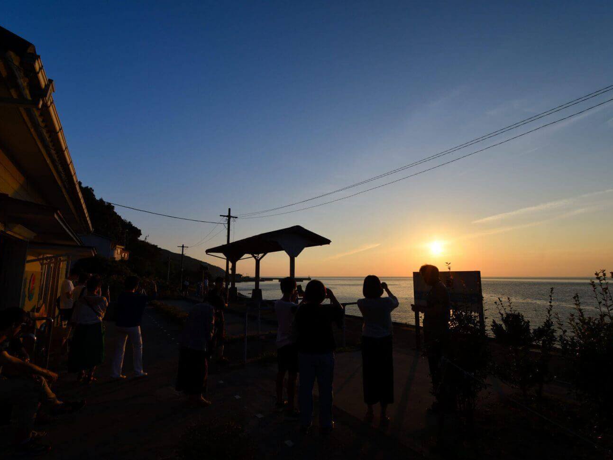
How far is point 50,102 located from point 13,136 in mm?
1349

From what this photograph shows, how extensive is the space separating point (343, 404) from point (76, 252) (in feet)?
31.0

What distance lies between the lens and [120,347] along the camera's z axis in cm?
599

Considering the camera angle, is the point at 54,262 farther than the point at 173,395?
Yes

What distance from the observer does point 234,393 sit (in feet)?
17.3

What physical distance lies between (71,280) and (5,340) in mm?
5586

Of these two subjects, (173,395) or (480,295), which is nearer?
(173,395)

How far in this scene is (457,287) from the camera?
26.5 ft

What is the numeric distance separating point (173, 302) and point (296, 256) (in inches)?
561

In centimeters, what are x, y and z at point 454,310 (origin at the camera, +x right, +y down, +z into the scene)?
(195, 106, 437)

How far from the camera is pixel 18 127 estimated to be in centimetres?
455

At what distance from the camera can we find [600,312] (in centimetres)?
397

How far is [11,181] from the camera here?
589cm

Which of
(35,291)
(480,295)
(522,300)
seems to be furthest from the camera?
(522,300)

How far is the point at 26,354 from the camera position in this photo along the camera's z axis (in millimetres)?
4470

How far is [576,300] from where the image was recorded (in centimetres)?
480

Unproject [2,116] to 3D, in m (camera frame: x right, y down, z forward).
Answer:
(-3.81, -1.42, 4.26)

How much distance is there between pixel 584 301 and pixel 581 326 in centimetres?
5624

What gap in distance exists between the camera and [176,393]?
17.4 ft

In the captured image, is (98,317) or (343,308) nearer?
(98,317)

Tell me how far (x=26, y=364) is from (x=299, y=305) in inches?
117

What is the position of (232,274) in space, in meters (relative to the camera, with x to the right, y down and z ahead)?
(-4.65, 2.79, 21.18)

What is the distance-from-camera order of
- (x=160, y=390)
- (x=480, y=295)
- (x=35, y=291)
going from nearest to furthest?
(x=160, y=390)
(x=480, y=295)
(x=35, y=291)
